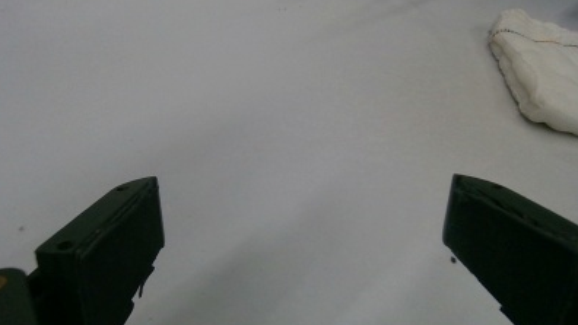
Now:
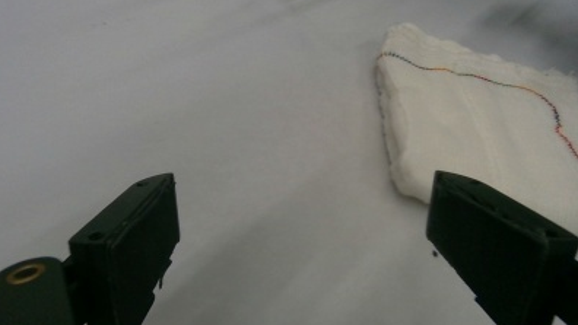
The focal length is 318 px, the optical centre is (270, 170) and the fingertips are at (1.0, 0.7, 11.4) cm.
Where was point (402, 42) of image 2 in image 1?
[514, 22]
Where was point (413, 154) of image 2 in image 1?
[545, 89]
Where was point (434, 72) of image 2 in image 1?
[544, 43]
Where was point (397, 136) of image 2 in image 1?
[525, 82]
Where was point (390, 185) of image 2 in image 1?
[520, 117]
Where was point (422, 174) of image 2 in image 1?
[555, 101]
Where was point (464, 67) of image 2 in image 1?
[568, 41]
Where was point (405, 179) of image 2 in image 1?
[539, 107]
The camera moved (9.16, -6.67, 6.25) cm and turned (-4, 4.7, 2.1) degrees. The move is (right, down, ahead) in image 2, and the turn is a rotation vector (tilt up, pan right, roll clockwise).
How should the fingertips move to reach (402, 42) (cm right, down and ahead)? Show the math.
Match in image 1: (514, 22)
Lens distortion: small
Without the rotation = (514, 22) rotated by (4, -4.7, -2.1) degrees = (477, -5)
Disparity in x = 477 - 402 = 75 px
Pixels from centre = 477 - 270 = 207 px
Depth = (focal length * move right - pixels from centre * move ahead) / disparity = (318 * 9.16 - 207 * 6.25) / 75 = (2912.88 - 1293.75) / 75 = 1619.13 / 75 = 21.6 cm
Right of the camera = (x - centre x) * depth / focal length = (402 - 270) * 21.6 / 318 = 9.0 cm
Down from the camera = (y - centre y) * depth / focal length = (42 - 170) * 21.6 / 318 = -8.7 cm
From the fingertips = (right, down, depth) - fingertips = (9.0, -8.7, 21.6) - (1.0, 0.7, 11.4) = (8.0, -9.4, 10.2) cm
Would closing now pinch that exact spot? no
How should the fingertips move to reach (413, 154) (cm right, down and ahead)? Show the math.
Match in image 1: (545, 89)
Lens distortion: small
Without the rotation = (545, 89) rotated by (4, -4.7, -2.1) degrees = (504, 62)
Disparity in y = 62 - 154 = -92 px
Pixels from centre = 62 - 170 = -108 px
Depth = (focal length * move down - pixels from centre * move ahead) / disparity = (318 * (-6.67) - (-108) * 6.25) / (-92) = (-2121.06 - (-675)) / (-92) = -1446.06 / (-92) = 15.7 cm
Right of the camera = (x - centre x) * depth / focal length = (413 - 270) * 15.7 / 318 = 7.1 cm
Down from the camera = (y - centre y) * depth / focal length = (154 - 170) * 15.7 / 318 = -0.8 cm
From the fingertips = (right, down, depth) - fingertips = (7.1, -0.8, 15.7) - (1.0, 0.7, 11.4) = (6.1, -1.5, 4.3) cm
Would closing now pinch that exact spot? no
